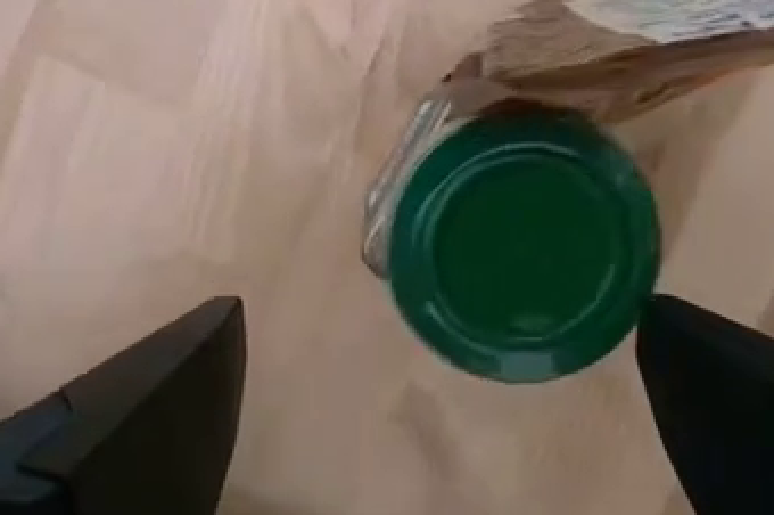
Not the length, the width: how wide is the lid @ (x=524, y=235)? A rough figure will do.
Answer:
4 centimeters
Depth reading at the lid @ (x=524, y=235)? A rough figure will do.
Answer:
11 centimeters
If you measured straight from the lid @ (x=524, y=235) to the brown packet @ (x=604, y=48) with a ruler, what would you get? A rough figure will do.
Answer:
3 centimeters
